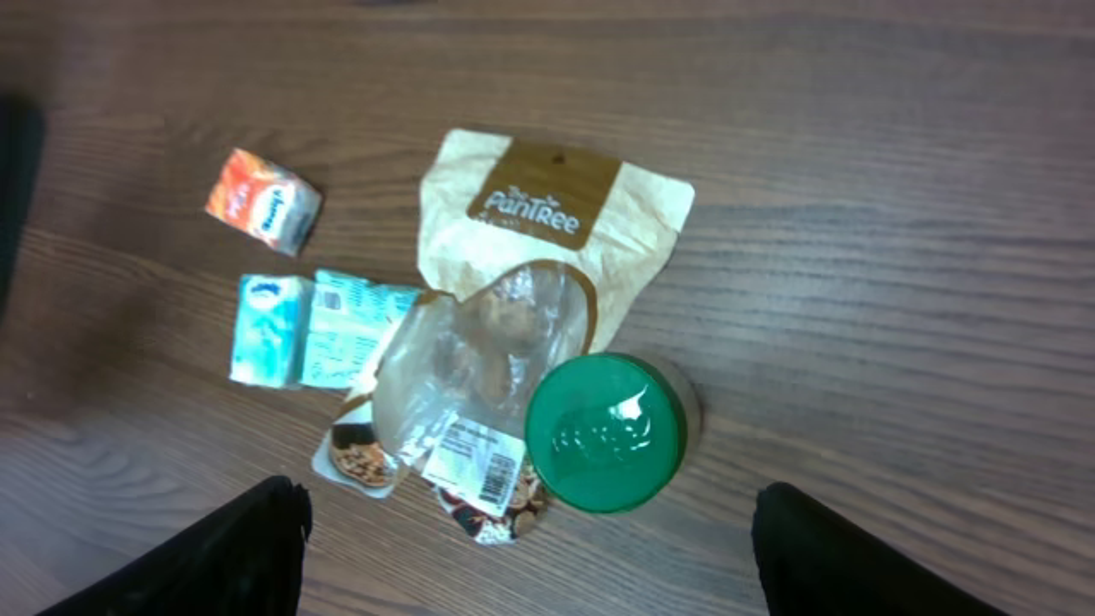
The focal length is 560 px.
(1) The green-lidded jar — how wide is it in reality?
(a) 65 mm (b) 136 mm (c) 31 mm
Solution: a
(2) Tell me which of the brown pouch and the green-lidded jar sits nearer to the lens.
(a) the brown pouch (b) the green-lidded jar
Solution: b
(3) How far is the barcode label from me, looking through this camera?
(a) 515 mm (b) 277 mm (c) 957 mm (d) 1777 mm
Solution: b
